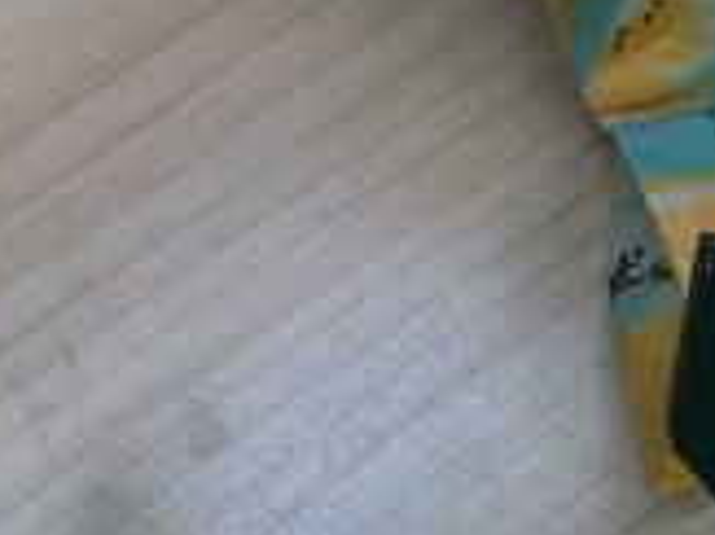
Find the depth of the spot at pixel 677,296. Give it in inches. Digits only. 5.5
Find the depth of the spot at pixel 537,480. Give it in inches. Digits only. 5.1
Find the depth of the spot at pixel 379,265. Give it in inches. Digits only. 5.6
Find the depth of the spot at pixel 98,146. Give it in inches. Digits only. 6.0
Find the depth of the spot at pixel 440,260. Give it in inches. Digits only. 5.6
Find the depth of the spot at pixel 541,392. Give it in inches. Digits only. 5.3
